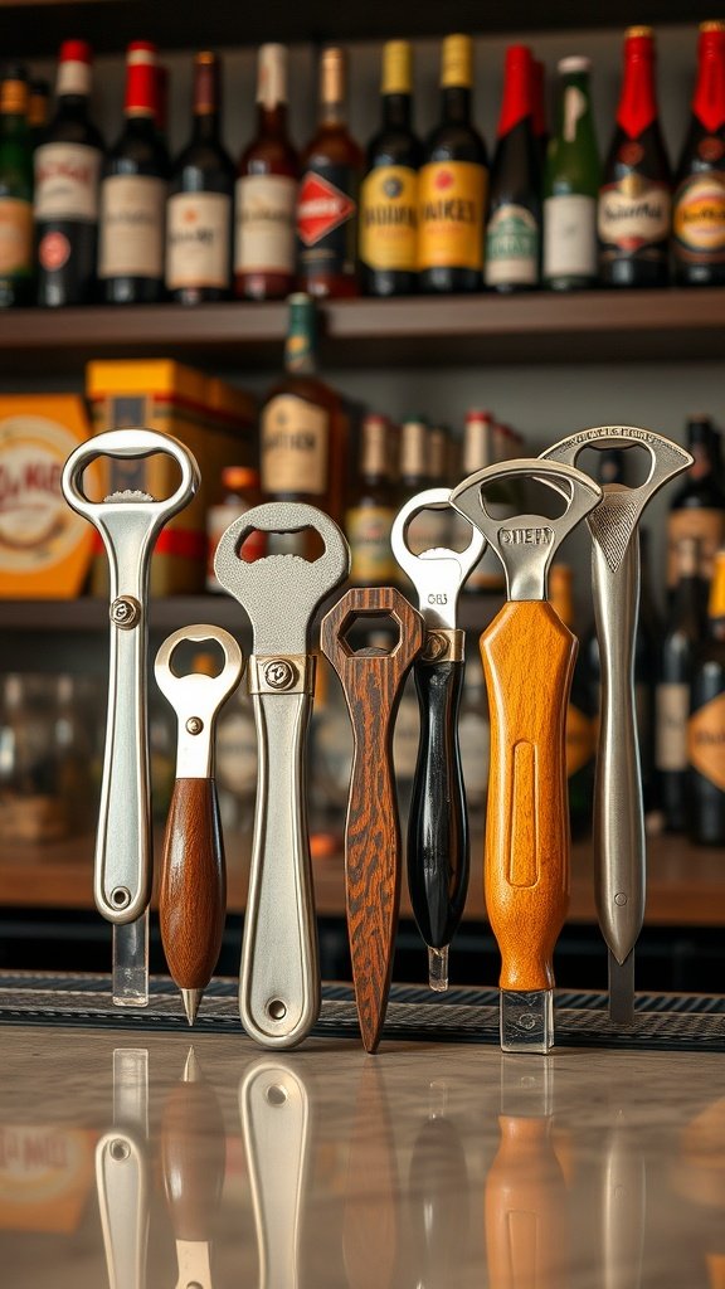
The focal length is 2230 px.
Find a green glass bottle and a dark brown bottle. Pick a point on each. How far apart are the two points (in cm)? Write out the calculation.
Green glass bottle: at (572, 185), depth ≈ 251.8 cm
Dark brown bottle: at (636, 179), depth ≈ 238.7 cm
Gap across the image ≈ 6.0 cm
Depth gap = 251.8 - 238.7 = 13.1 cm
Straight-line distance = √(gap across the image² + depth gap²) = √(6.0² + 13.1²) = 14.4 cm
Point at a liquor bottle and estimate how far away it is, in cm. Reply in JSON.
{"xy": [679, 685], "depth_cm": 247.6}
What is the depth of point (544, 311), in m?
2.372
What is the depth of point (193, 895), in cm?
131.6
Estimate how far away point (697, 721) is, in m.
2.383
